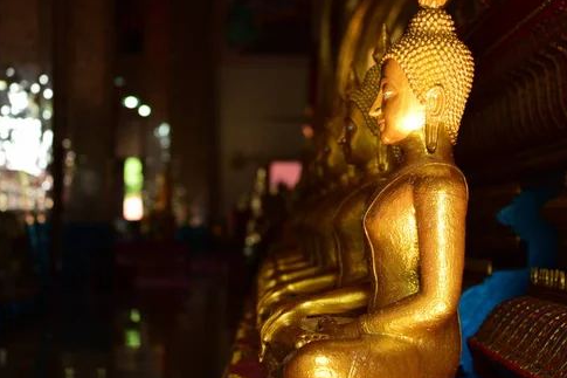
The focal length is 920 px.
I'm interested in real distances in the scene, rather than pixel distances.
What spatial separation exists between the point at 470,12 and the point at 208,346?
392 cm

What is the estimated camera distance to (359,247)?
2.87 m

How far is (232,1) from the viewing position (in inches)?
929

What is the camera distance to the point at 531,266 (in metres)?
2.98

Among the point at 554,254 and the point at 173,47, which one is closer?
the point at 554,254

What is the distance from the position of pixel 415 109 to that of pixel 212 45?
68.8 feet

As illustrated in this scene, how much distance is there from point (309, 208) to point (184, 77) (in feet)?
55.0

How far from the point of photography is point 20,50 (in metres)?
8.62

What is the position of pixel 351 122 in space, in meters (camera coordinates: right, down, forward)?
(0.22, -0.22, 3.02)

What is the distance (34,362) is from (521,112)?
152 inches

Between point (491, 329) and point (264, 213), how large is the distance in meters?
8.93

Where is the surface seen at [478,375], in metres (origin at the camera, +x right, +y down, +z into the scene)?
(0.63, 0.60, 2.97)

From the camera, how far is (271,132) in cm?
2291

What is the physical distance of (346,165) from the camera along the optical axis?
3686mm

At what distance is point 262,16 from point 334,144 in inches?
795

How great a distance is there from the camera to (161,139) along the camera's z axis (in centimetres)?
2039

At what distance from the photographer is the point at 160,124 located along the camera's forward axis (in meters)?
20.5

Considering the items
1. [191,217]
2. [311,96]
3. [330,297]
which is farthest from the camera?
[191,217]

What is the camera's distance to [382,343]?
6.53 ft

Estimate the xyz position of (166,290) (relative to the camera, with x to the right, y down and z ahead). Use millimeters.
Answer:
(-1491, 1296, 11694)

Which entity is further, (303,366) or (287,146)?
(287,146)

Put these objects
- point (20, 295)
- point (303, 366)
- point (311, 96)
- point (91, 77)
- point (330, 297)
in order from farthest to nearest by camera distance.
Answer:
1. point (311, 96)
2. point (91, 77)
3. point (20, 295)
4. point (330, 297)
5. point (303, 366)
